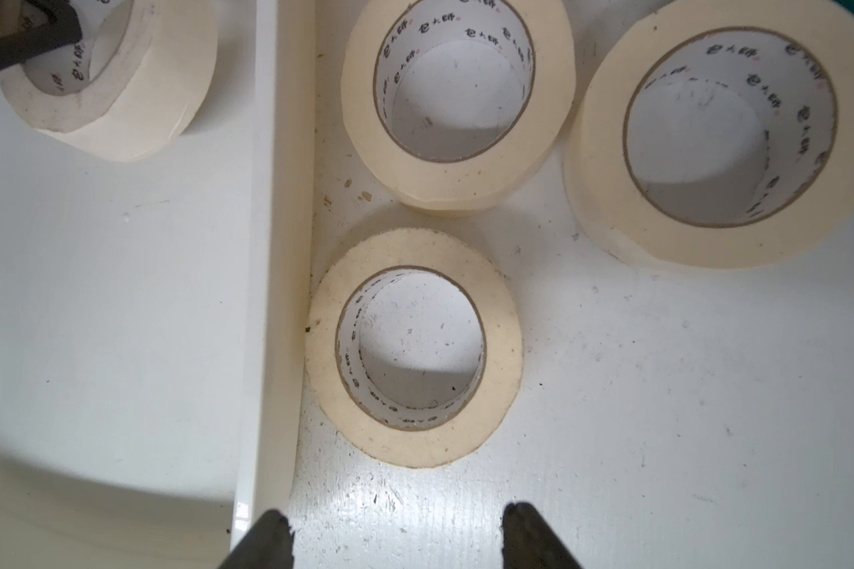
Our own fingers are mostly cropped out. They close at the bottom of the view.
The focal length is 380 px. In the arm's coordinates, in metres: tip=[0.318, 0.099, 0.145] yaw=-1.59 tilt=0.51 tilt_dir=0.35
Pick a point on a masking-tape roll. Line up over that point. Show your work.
Masking-tape roll: pixel (458, 59)
Where the gripper would land: (436, 426)
Offset right in the image ≈ 0.009 m
Offset up in the image ≈ 0.194 m
Image right, in the arm's axes = (cos(yaw), sin(yaw)) = (cos(-1.59), sin(-1.59)) = (-0.019, -1.000)
Image up, in the arm's axes = (-sin(yaw), cos(yaw)) = (1.000, -0.019)
Move = offset right · image right + offset up · image up = 0.009 · (-0.019, -1.000) + 0.194 · (1.000, -0.019) = (0.194, -0.013) m
Goal = tip + move = (0.318, 0.099) + (0.194, -0.013) = (0.512, 0.086) m
Distance to move = √(0.194² + (-0.013)²) = 0.194 m
Lined up before the move (within 0.02 m)? 0.194 ≥ 0.02, so no
